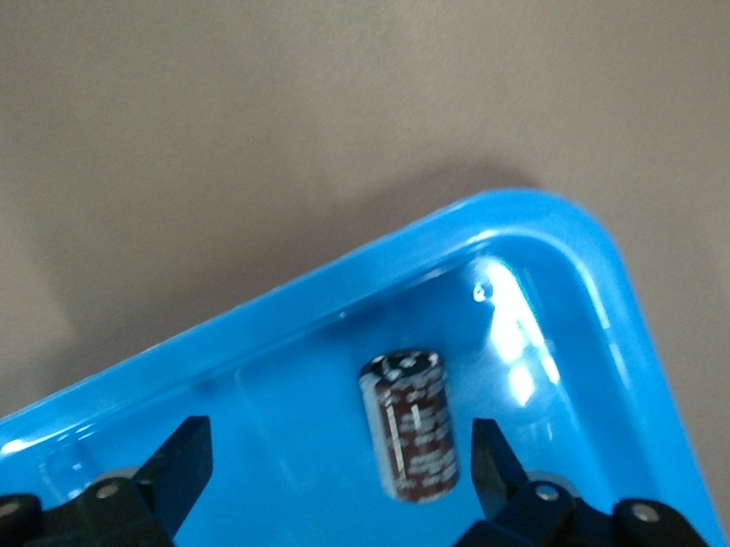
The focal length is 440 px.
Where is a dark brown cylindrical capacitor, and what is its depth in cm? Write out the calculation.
Location: (402, 382)
Edge pixels: (396, 352), (429, 500)
Size in pixels = sqrt((429 - 396)**2 + (500 - 352)**2) = 152 px
Real size ~ 5.2 cm
Depth = focal length * real size / size in pixels = 440 * 5.2 / 152 = 15.1 cm
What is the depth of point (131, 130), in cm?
15.6
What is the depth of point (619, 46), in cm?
14.4
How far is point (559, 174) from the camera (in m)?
0.154
